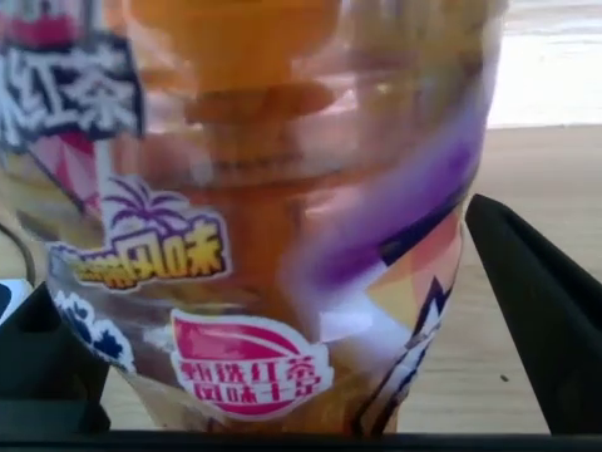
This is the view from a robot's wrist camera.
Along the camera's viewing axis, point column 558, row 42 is 34.0 cm out.
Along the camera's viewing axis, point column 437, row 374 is 18.1 cm out.
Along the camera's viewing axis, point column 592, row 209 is 28.4 cm out.
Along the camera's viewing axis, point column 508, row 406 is 17.1 cm out.
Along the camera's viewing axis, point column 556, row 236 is 26.5 cm out.
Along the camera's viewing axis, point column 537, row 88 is 36.4 cm out.
